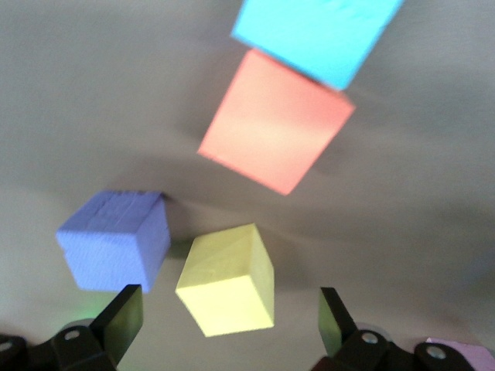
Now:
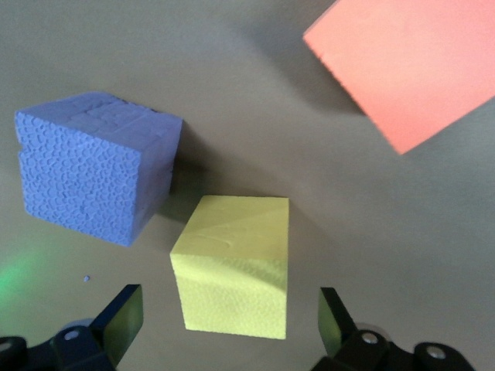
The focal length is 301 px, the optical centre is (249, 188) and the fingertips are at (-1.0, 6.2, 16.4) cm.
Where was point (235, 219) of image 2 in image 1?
[218, 251]
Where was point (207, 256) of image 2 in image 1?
[199, 285]
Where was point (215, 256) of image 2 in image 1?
[204, 283]
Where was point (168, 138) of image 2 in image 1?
[153, 212]
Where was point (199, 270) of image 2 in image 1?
[198, 295]
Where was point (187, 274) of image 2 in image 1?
[191, 300]
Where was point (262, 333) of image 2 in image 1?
[257, 326]
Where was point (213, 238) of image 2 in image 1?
[202, 270]
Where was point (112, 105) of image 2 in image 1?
[111, 200]
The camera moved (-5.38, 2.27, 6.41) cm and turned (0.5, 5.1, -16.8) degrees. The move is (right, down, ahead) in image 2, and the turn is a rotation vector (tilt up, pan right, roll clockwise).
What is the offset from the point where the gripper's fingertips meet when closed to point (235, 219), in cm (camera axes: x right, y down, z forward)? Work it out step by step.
Same point in image 1: (218, 251)
Lens distortion: small
With the camera's turn undone = (218, 251) rotated by (-0.5, -5.1, 16.8) degrees = (173, 239)
Parallax in x = 173 - 235 = -62 px
Pixels from centre = 173 - 249 = -76 px
Depth = (focal length * move right - pixels from centre * move ahead) / parallax = (301 * (-5.38) - (-76) * 6.41) / (-62) = (-1619.38 - (-487.16)) / (-62) = -1132.22 / (-62) = 18.3 cm
Right of the camera = (x - centre x) * depth / focal length = (235 - 249) * 18.3 / 301 = -0.9 cm
Down from the camera = (y - centre y) * depth / focal length = (219 - 188) * 18.3 / 301 = 1.9 cm
From the fingertips = (right, down, depth) - fingertips = (-0.9, 1.9, 18.3) - (-1.0, 6.2, 16.4) = (0.1, -4.3, 1.9) cm
Between the fingers? no
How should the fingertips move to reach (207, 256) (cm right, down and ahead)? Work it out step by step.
Same point in image 1: (199, 285)
Lens distortion: small
With the camera's turn undone = (199, 285) rotated by (-0.5, -5.1, 16.8) degrees = (144, 267)
Parallax in x = 144 - 207 = -63 px
Pixels from centre = 144 - 249 = -105 px
Depth = (focal length * move right - pixels from centre * move ahead) / parallax = (301 * (-5.38) - (-105) * 6.41) / (-63) = (-1619.38 - (-673.05)) / (-63) = -946.33 / (-63) = 15.0 cm
Right of the camera = (x - centre x) * depth / focal length = (207 - 249) * 15.0 / 301 = -2.1 cm
Down from the camera = (y - centre y) * depth / focal length = (256 - 188) * 15.0 / 301 = 3.4 cm
From the fingertips = (right, down, depth) - fingertips = (-2.1, 3.4, 15.0) - (-1.0, 6.2, 16.4) = (-1.1, -2.8, -1.4) cm
Between the fingers? no
